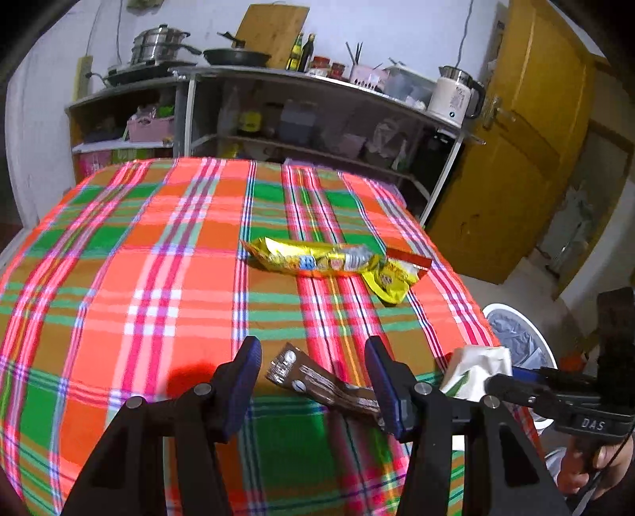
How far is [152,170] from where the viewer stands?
0.304 m

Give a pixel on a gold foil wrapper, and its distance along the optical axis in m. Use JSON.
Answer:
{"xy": [310, 260], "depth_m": 0.207}

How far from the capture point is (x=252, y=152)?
3.533 feet

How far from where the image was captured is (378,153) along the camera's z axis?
1.018 meters

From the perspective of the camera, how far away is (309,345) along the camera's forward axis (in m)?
0.169

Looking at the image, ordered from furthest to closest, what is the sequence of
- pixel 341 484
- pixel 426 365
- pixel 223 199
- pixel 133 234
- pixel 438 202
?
pixel 438 202, pixel 223 199, pixel 133 234, pixel 426 365, pixel 341 484

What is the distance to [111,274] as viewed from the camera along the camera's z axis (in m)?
0.160

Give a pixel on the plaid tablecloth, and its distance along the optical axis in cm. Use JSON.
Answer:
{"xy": [159, 278], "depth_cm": 17.2}

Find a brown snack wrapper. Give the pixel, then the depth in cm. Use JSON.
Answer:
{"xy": [318, 383], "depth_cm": 14.2}

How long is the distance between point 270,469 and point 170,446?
5.9cm

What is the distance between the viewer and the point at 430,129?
1001 millimetres

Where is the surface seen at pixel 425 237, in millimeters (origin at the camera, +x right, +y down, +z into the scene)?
(169, -61, 342)

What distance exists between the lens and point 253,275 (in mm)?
204

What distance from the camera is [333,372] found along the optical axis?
158 millimetres

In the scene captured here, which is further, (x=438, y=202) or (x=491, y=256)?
(x=491, y=256)

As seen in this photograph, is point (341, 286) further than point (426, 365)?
Yes

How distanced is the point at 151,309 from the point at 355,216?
273 mm

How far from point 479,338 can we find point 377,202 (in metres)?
0.264

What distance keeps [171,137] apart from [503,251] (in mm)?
1791

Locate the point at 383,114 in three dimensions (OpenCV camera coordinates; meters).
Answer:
(0.320, -0.755, 0.909)
